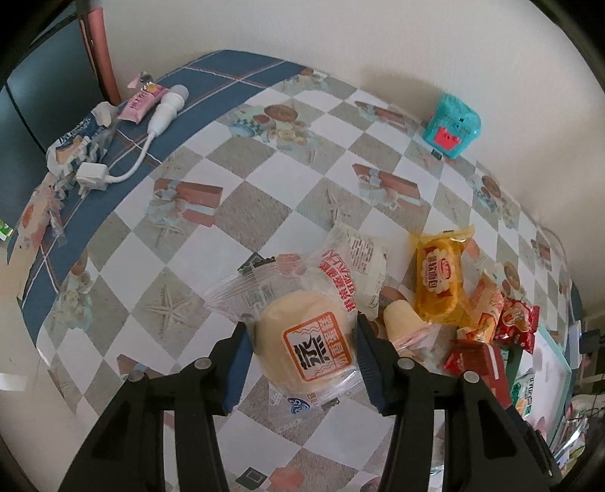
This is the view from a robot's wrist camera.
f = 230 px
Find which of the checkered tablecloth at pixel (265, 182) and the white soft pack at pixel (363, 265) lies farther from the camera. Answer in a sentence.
Of the checkered tablecloth at pixel (265, 182) and the white soft pack at pixel (363, 265), the one farther from the camera is the checkered tablecloth.

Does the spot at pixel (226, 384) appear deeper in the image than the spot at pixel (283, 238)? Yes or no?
No

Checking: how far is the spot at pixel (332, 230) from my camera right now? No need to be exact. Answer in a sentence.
The estimated depth of the spot at pixel (332, 230) from the camera is 229 millimeters.

